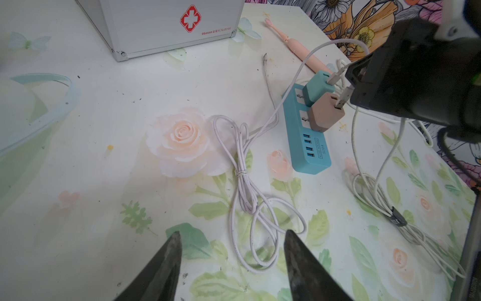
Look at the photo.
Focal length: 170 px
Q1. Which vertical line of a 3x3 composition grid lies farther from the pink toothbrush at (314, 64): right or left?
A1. left

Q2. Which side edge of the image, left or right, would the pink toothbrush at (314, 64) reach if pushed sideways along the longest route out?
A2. left

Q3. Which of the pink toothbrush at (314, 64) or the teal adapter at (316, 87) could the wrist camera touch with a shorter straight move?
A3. the teal adapter

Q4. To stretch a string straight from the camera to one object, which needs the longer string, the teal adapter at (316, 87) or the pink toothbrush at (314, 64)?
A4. the pink toothbrush

